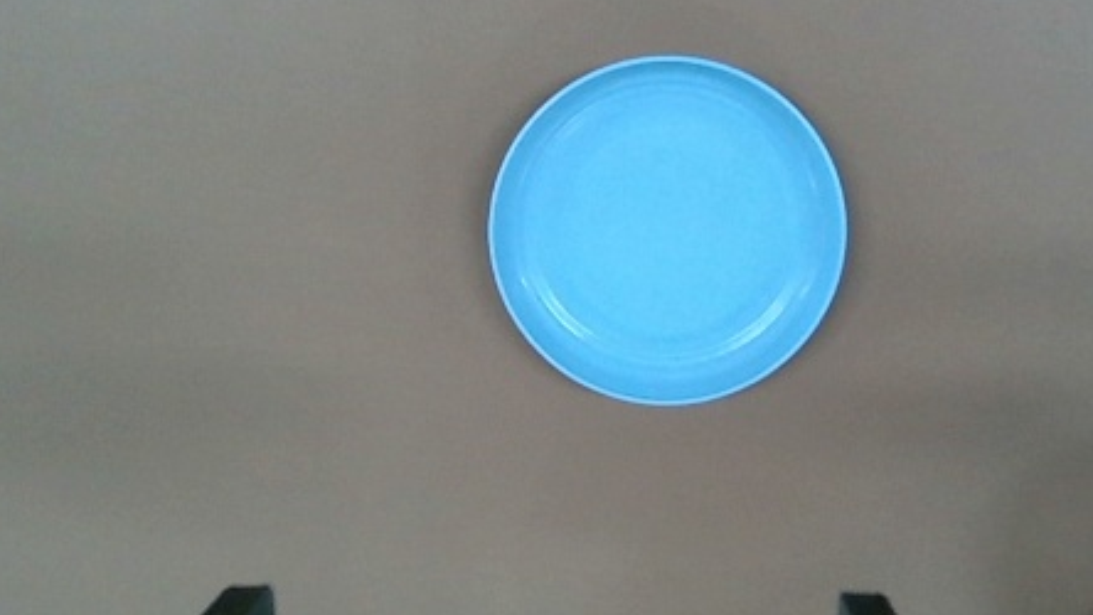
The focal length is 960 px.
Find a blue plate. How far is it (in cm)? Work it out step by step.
Pixel: (668, 210)
Edge pixels: (491, 231), (845, 231)
Size in the image = 845 − 491 = 354 px
True size ≈ 19.8 cm
Depth = focal length × true size / size in the image = 960 × 19.8 / 354 = 53.7 cm
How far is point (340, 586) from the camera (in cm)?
61.1
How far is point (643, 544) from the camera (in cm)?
59.7
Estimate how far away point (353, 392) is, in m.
0.578
